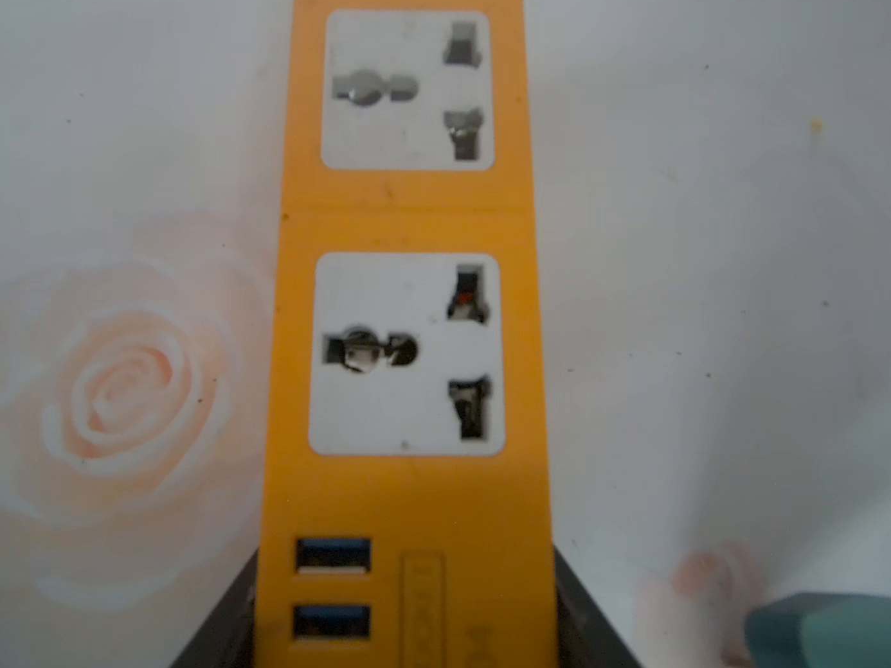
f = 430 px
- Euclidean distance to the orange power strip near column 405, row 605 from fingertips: 3 centimetres
